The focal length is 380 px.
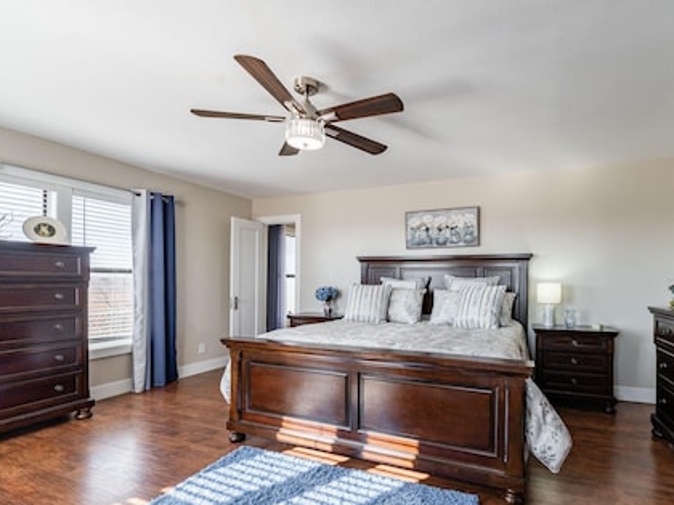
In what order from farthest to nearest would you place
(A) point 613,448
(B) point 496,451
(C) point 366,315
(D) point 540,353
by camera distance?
(C) point 366,315 → (D) point 540,353 → (A) point 613,448 → (B) point 496,451

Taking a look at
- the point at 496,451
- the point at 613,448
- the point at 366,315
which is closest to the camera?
the point at 496,451

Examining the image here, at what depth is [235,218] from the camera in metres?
5.22

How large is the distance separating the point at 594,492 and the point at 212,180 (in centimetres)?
487

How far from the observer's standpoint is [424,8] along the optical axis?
1.74 meters

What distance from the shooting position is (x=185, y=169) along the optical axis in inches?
182

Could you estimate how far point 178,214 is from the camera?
16.6 feet

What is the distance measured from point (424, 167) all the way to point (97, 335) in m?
3.75

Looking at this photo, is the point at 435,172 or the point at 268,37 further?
the point at 435,172

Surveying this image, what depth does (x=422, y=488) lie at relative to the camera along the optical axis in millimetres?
1962

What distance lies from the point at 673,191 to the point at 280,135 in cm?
370

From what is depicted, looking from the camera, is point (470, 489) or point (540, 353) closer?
point (470, 489)

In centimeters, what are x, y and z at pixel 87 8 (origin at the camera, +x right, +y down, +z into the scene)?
(-108, -109, 207)

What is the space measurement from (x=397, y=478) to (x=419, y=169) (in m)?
3.05

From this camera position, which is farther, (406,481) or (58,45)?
(58,45)

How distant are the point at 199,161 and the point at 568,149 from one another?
3.63 m

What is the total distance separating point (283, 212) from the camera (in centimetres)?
575

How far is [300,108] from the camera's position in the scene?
2.26 metres

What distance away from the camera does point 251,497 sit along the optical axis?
2.02 m

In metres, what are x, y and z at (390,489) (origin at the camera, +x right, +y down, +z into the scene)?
(0.31, 1.33, 1.97)

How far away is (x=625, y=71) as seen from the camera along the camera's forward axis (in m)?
1.98

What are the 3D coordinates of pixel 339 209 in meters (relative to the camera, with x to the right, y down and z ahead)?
(0.10, -0.56, 5.22)

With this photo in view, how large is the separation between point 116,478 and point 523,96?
3445 mm
